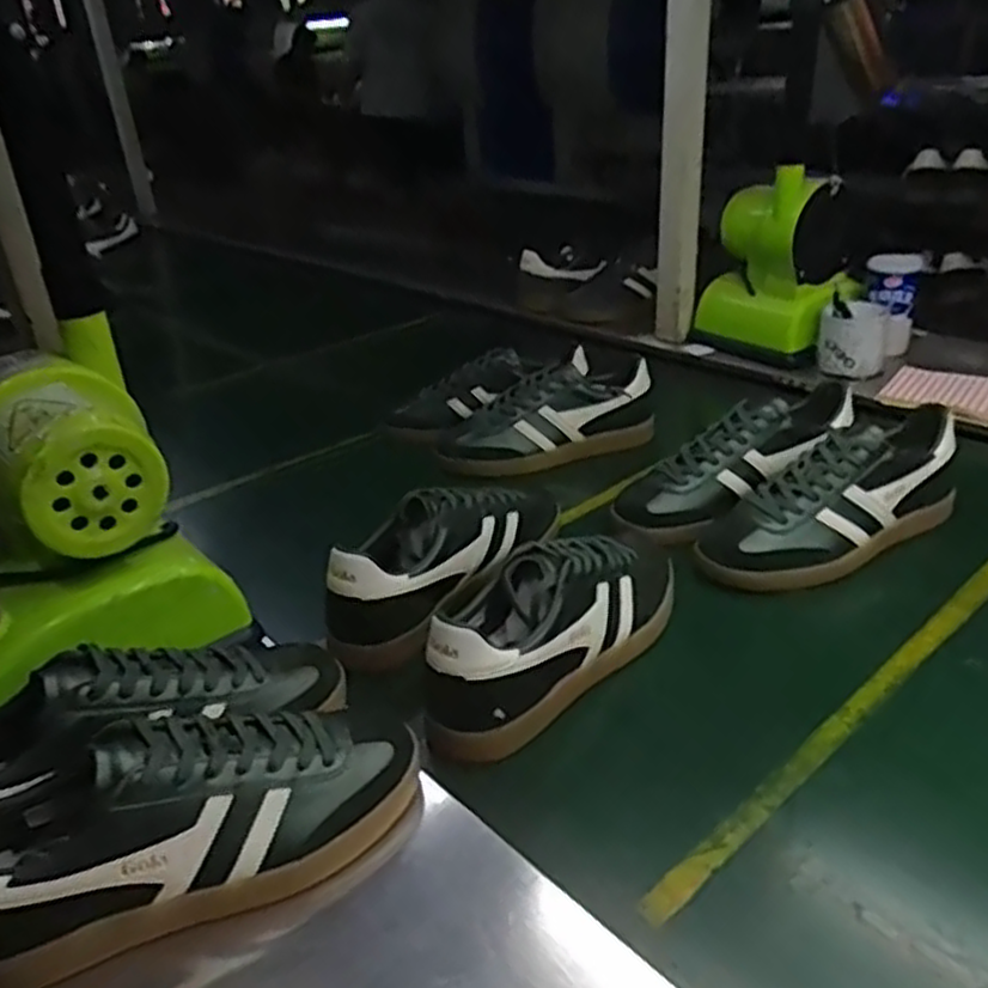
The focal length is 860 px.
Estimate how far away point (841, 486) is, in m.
0.745
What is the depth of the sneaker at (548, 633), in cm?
65.0
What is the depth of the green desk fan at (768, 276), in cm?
114.6
